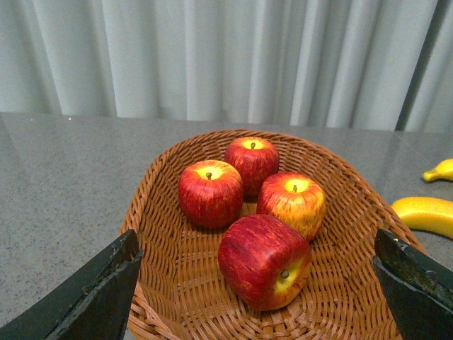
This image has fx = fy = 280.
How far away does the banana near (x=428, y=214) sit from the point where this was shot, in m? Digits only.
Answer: 0.326
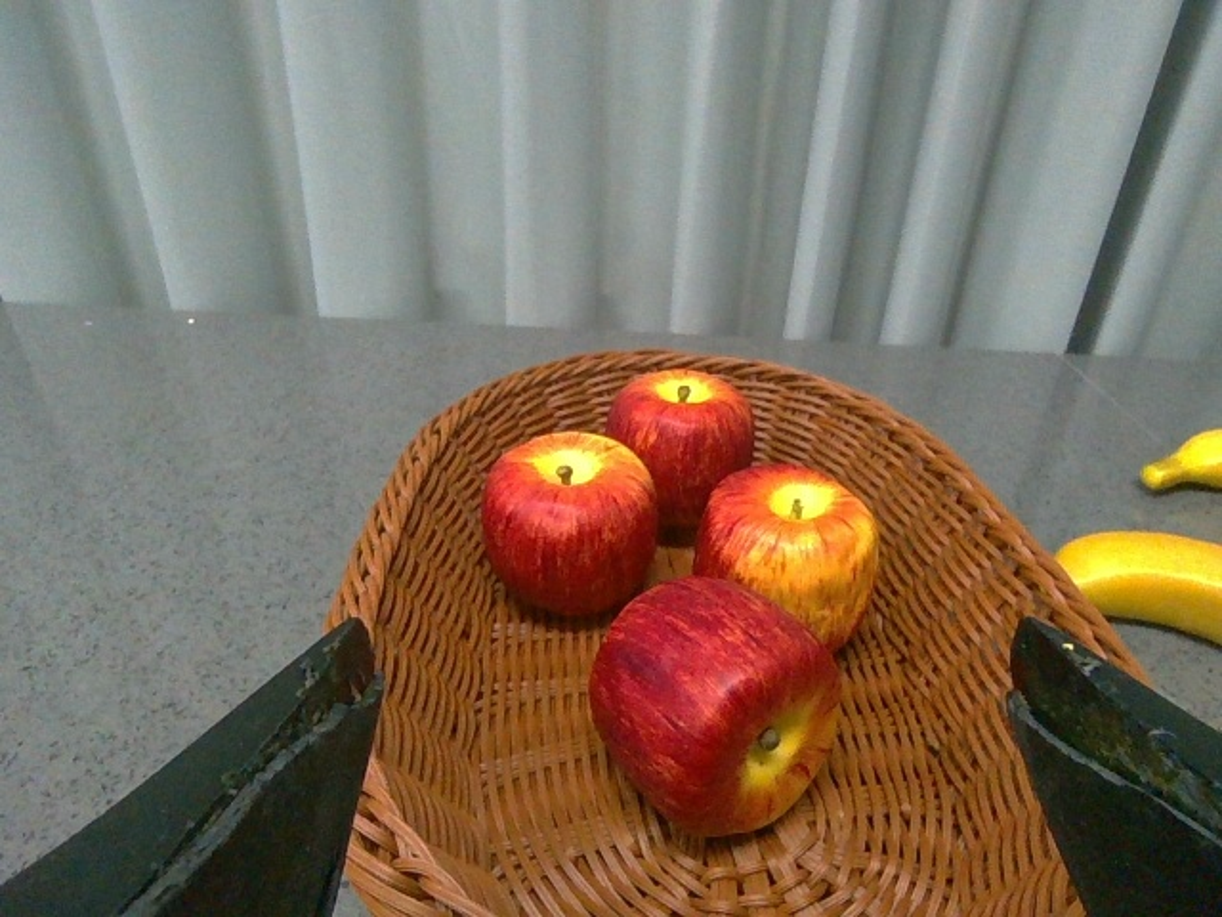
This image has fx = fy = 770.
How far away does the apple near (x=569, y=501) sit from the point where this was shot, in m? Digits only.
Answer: 0.279
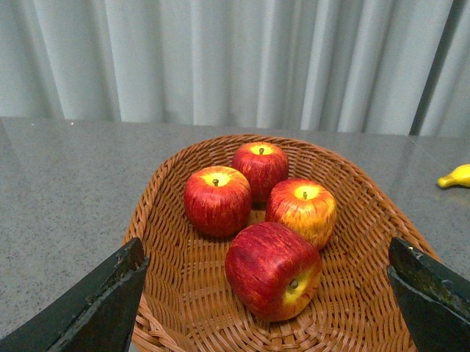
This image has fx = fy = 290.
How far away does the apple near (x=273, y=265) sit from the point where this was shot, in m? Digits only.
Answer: 0.196
